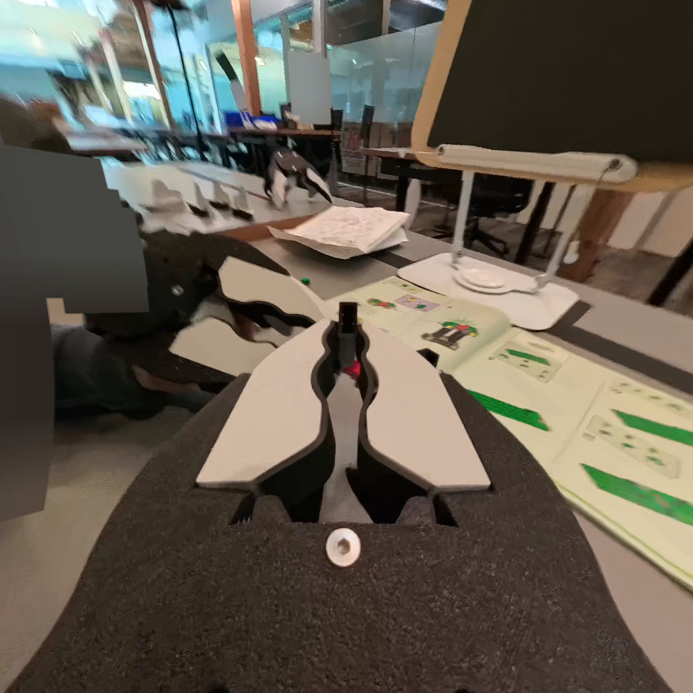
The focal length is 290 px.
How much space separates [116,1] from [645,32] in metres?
7.469

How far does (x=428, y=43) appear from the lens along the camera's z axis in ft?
11.560

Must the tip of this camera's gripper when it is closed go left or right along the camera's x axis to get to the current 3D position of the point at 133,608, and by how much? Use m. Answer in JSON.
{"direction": "left", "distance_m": 0.031}

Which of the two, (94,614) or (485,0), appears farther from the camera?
(485,0)

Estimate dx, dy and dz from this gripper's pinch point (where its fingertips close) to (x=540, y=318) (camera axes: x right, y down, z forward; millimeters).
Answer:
(243, -26, 220)

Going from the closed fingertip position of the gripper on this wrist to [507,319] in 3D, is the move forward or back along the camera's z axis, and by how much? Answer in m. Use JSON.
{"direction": "forward", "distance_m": 0.198}

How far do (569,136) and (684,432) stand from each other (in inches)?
11.63

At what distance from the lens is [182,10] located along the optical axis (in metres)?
3.205

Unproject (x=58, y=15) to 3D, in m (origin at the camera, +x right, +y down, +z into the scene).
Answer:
(-3.965, -4.551, 4.000)

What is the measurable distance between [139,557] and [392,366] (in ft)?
0.251

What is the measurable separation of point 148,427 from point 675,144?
0.497 meters

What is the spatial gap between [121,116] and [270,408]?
22.475ft

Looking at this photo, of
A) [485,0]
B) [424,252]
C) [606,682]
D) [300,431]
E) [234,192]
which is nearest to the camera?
[606,682]

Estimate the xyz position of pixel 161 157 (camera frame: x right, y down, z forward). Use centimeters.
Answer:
(-314.9, -321.7, 496.0)

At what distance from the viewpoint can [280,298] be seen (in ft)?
0.564

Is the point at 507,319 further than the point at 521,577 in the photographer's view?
Yes

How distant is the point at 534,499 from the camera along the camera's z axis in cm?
6.1

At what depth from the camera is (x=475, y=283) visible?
0.423m

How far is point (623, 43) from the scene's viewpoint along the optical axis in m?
0.266

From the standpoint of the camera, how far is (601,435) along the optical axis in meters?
0.227

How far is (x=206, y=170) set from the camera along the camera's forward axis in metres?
1.231

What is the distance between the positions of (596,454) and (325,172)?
3802 millimetres

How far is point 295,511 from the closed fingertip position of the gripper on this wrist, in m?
0.119

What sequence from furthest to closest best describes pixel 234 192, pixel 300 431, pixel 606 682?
pixel 234 192
pixel 300 431
pixel 606 682

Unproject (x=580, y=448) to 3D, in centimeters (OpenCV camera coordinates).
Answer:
(17.4, 7.6, 21.7)

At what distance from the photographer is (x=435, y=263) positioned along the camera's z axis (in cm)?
50.3

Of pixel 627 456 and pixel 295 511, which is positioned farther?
pixel 627 456
